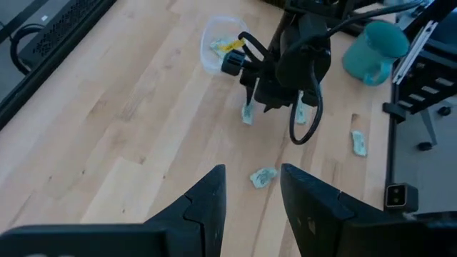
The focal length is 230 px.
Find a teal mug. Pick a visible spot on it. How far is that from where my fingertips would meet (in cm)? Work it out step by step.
Where the fingertips would meet: pixel (251, 171), depth ≈ 11.0 cm
Teal mug: pixel (380, 46), depth ≈ 53.6 cm
Ahead = object depth - fingertip depth = 53.6 - 11.0 = 42.6 cm
Right of the fingertips ≈ 34.1 cm
Down from the fingertips ≈ -21.6 cm
Straight-line distance = √(ahead² + right² + down²) = √(42.6² + 34.1² + (-21.6)²) = 58.7 cm
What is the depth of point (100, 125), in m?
0.431
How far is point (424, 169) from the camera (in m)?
1.442
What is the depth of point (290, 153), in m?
0.468
